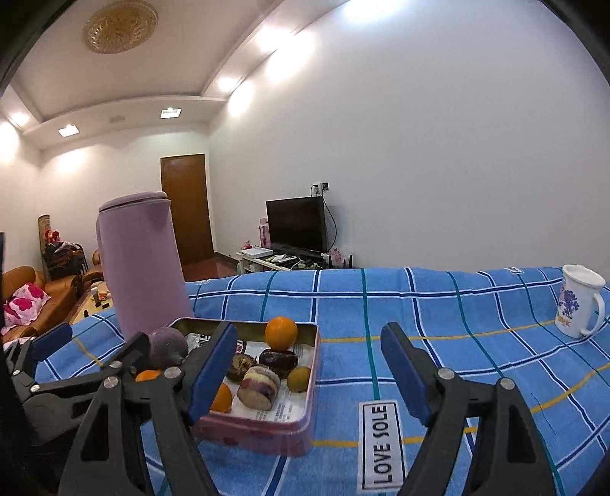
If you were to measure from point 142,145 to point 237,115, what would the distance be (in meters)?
2.031

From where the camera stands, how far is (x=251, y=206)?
289.8 cm

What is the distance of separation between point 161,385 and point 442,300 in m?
0.368

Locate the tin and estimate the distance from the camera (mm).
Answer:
(267, 431), 134 mm

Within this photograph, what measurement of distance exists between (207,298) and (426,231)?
1.294 meters

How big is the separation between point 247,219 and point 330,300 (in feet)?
9.506

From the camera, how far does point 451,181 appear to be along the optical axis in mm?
1092

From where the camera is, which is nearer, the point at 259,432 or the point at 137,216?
the point at 259,432

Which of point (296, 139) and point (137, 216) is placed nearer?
point (137, 216)

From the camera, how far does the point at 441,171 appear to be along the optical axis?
1119 mm

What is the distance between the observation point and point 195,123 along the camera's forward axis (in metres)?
3.636

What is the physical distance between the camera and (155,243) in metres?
0.276

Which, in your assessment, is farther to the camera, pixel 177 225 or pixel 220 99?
pixel 177 225

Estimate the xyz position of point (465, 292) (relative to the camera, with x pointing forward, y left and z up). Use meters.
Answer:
(0.316, -0.256, -0.047)

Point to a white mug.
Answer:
[580, 305]

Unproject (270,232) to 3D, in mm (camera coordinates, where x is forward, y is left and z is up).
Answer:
(2356, 381, 305)

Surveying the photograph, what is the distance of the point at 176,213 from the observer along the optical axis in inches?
148.30

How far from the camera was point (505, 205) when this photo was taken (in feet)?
2.862

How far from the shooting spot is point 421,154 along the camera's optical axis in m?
1.182
